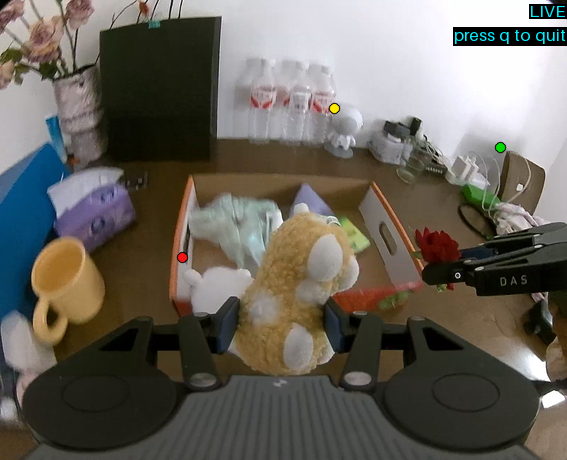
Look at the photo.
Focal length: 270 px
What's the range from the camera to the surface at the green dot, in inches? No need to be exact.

approximately 30 inches

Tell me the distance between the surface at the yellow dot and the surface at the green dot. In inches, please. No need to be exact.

approximately 30 inches

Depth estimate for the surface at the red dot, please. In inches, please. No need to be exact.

approximately 13 inches

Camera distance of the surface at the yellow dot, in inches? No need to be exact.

approximately 25 inches

